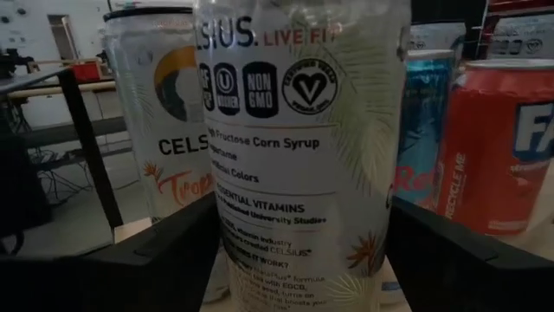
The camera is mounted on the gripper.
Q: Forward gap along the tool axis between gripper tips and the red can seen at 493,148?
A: 0.068m in the pointing direction.
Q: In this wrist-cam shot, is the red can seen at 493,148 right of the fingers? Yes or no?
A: Yes.
